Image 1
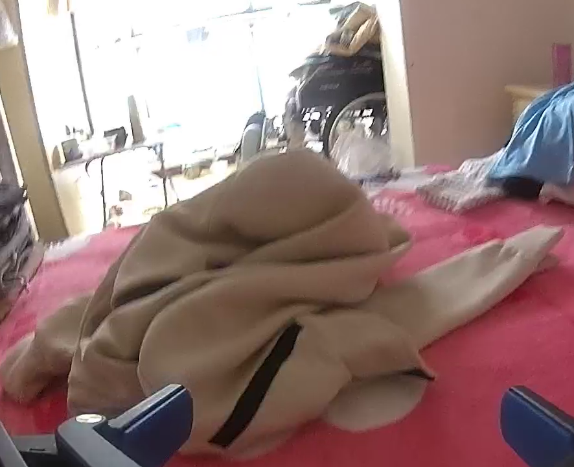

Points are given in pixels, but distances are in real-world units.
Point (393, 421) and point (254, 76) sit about 3.247 m from each other.
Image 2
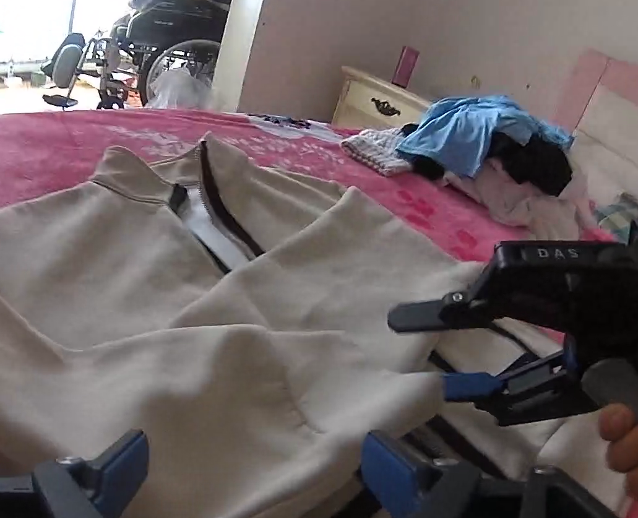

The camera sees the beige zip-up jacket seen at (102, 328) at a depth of 0.264 m.
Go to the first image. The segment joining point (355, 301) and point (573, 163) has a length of 0.385 m.
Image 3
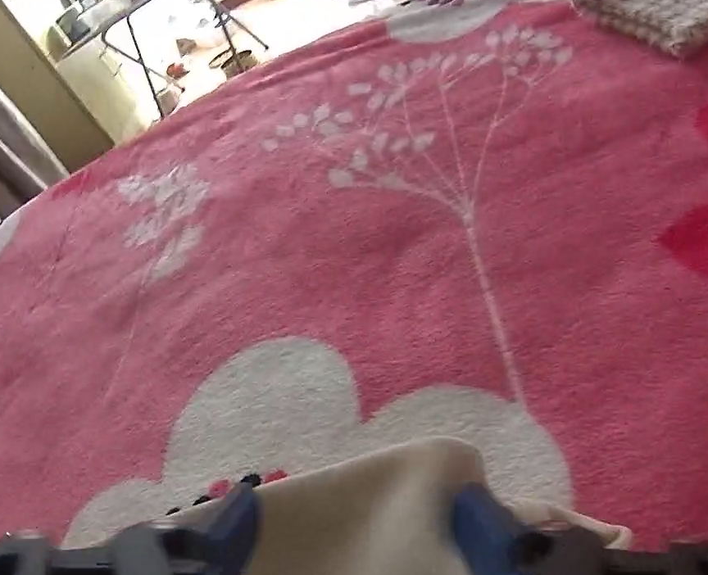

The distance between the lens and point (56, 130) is 1.818 m.
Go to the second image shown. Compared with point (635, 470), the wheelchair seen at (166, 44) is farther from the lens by 1.774 m.
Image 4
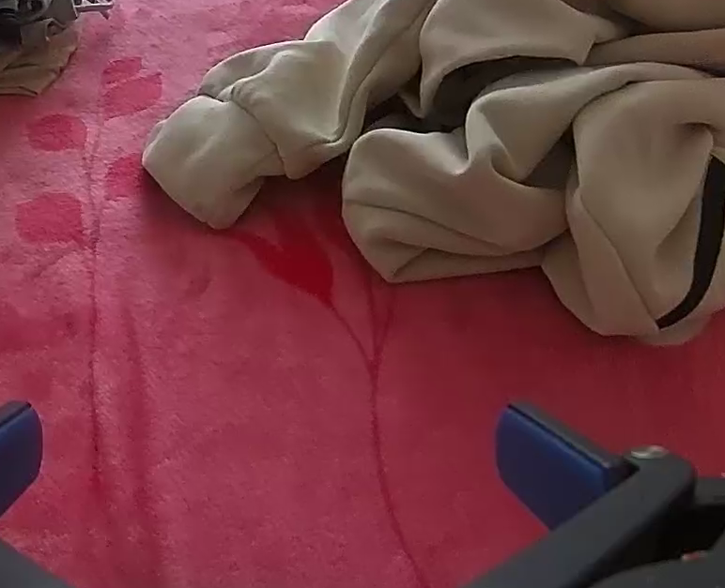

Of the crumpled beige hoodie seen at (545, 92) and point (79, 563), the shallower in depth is point (79, 563).
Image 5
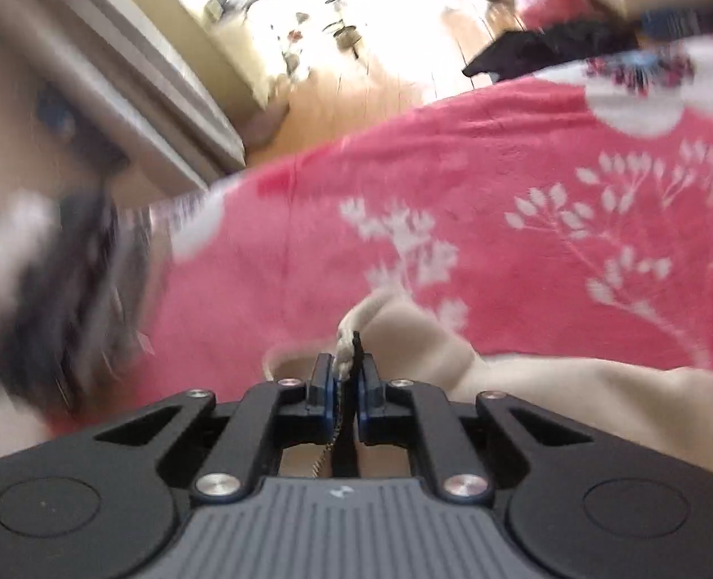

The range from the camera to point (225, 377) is 0.371 m.
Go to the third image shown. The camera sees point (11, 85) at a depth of 1.665 m.
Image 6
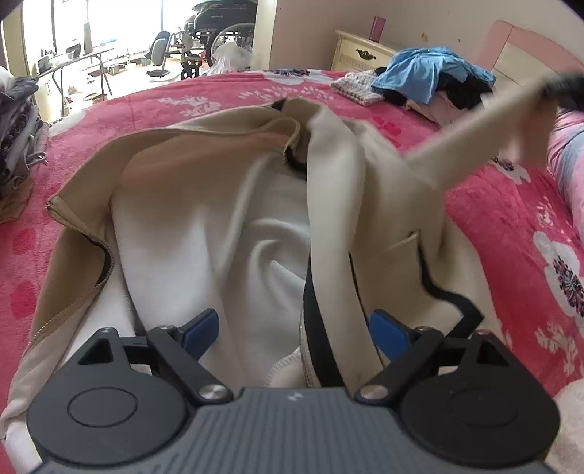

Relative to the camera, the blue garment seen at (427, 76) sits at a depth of 0.527 m.
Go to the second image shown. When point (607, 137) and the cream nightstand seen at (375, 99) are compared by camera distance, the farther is the cream nightstand seen at (375, 99).
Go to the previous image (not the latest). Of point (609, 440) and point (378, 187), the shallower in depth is point (609, 440).
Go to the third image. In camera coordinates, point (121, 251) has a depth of 0.433 m.
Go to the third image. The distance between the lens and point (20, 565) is 0.071 m.
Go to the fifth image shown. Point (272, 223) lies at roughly 0.448 m from the camera.
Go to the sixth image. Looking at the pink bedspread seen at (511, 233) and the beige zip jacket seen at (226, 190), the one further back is the pink bedspread.
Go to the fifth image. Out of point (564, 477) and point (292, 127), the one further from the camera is point (292, 127).
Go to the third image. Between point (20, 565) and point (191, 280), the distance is 0.303 m.
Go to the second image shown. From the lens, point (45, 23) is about 2.521 m away.
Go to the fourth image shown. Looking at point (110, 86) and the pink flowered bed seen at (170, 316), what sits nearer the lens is the pink flowered bed seen at (170, 316).
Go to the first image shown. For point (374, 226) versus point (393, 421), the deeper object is point (374, 226).
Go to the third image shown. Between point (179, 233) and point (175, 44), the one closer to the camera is point (179, 233).
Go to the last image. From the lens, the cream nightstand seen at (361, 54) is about 1.206 m away.
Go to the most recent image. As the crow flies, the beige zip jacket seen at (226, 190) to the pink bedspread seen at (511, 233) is 0.455 m.
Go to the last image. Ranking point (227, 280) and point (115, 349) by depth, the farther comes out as point (227, 280).
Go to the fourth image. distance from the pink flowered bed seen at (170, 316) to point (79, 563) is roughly 0.136 m
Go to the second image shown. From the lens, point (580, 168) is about 0.876 m away.
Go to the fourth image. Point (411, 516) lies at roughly 0.283 m from the camera.
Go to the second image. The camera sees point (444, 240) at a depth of 0.620 m.
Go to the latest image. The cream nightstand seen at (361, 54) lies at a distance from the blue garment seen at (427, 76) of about 0.935 m.
